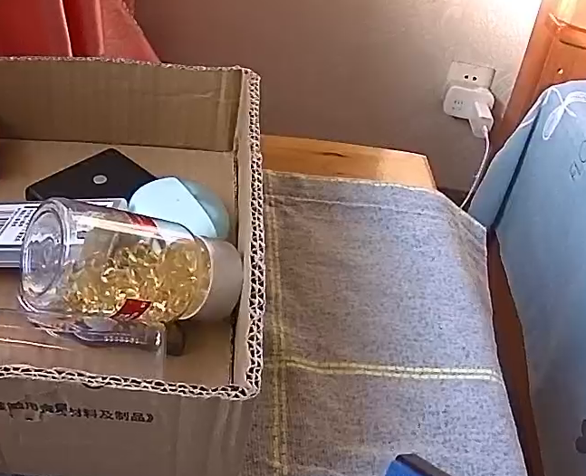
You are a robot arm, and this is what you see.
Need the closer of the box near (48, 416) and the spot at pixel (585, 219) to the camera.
box near (48, 416)
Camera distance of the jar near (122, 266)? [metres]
0.275
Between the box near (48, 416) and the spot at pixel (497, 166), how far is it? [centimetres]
94.3
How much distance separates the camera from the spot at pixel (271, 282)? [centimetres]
37.8
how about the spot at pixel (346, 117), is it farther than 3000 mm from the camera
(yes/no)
no
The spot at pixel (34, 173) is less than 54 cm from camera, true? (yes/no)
yes
